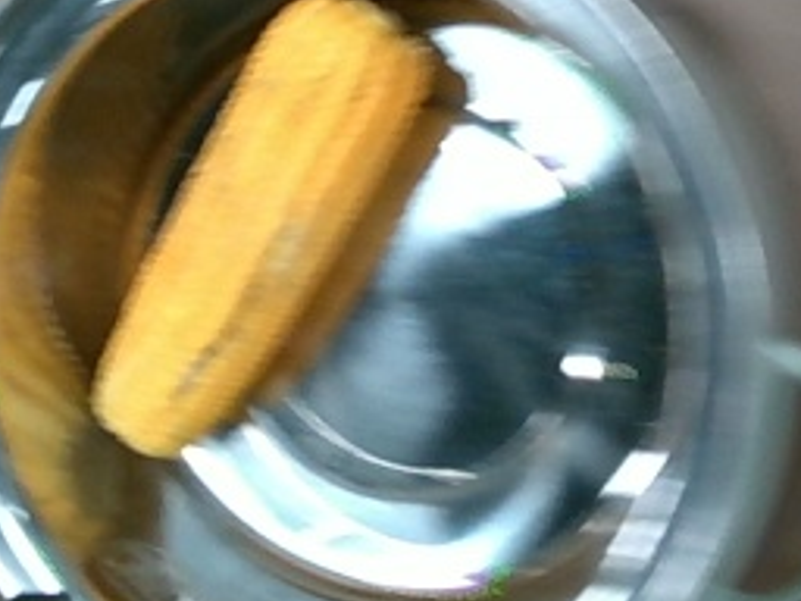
(1) Quick check: width of the corn?
Solution: 6.4 centimeters.
(2) Determine the length of the corn.
Solution: 14.8 centimeters.
(3) What's the depth of the pot in this frame?
Solution: 38.9 centimeters.
